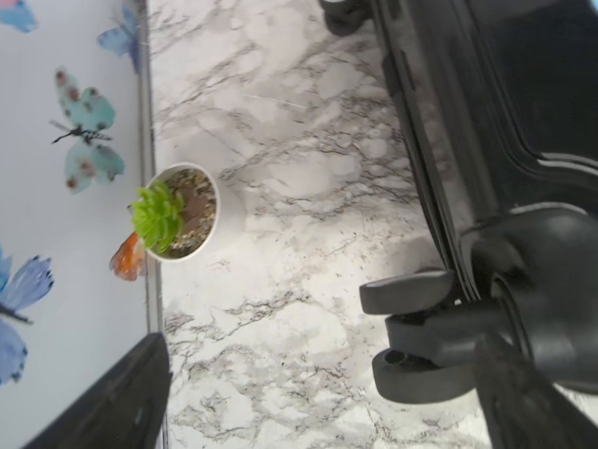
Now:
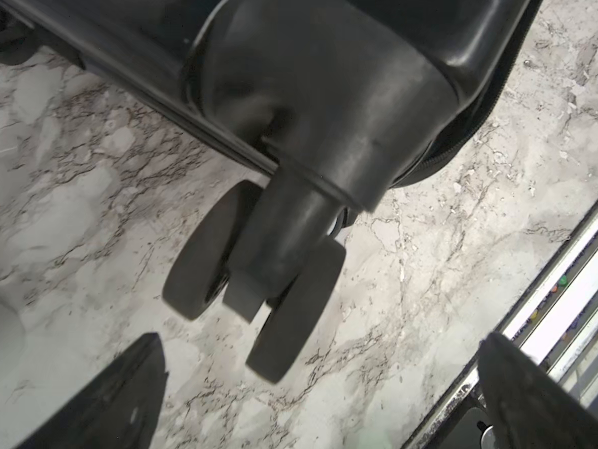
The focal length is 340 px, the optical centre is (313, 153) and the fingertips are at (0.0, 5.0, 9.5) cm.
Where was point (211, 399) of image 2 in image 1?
[334, 380]
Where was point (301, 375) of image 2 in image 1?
[413, 425]
